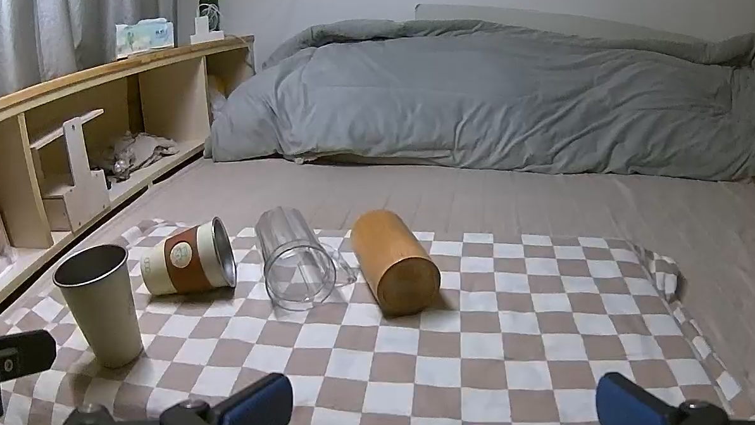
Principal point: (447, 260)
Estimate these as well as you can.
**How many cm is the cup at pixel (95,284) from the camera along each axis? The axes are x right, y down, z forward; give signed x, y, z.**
(-30.9, 2.3, 32.7)

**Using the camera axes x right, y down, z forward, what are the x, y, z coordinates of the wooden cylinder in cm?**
(-4.3, 2.0, 46.3)

